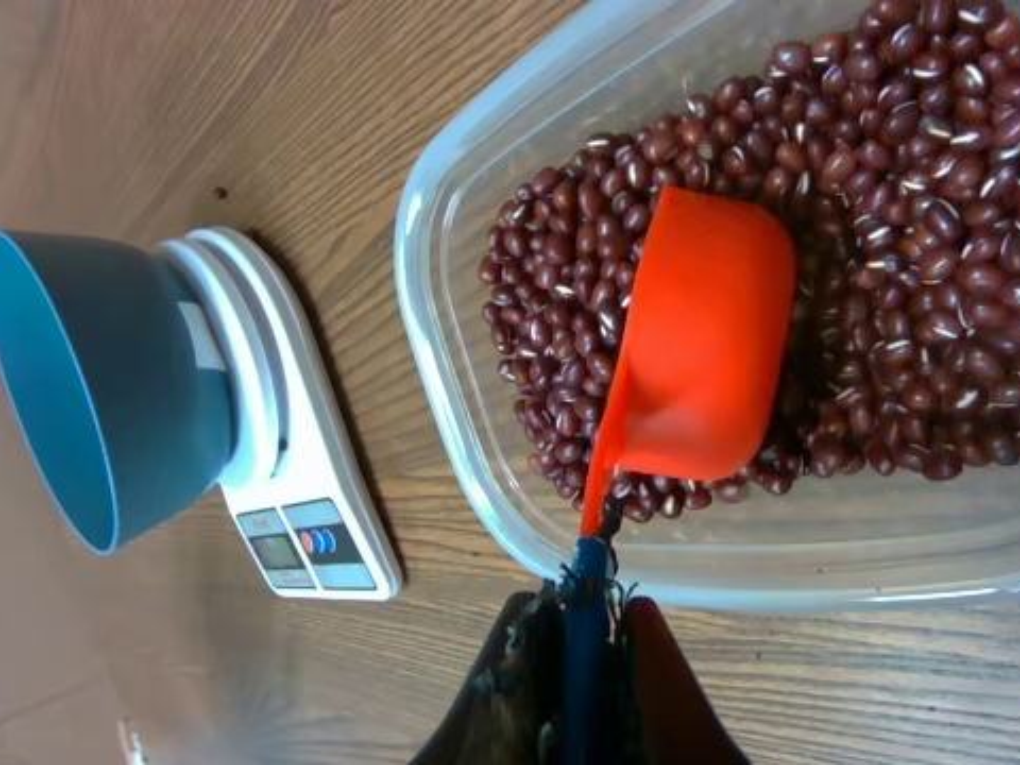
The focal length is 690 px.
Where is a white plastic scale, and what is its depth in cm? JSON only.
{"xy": [296, 491], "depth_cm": 37.2}
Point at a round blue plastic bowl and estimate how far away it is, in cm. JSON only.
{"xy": [115, 400], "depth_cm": 29.5}
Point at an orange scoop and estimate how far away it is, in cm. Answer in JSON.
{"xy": [702, 349], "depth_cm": 13.1}
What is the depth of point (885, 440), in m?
0.145
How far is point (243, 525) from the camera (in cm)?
44.0
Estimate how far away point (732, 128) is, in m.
0.147
